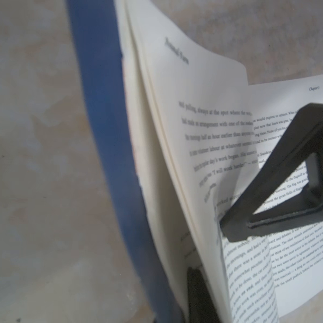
further back: the spot at pixel column 287, row 56 or the spot at pixel column 31, row 139 - the spot at pixel column 287, row 56
the spot at pixel column 39, row 202 depth estimate - 12 centimetres
the spot at pixel column 281, row 221 observed depth - 10 centimetres
closer one (the spot at pixel column 308, row 261, the spot at pixel column 77, row 212) - the spot at pixel column 77, row 212
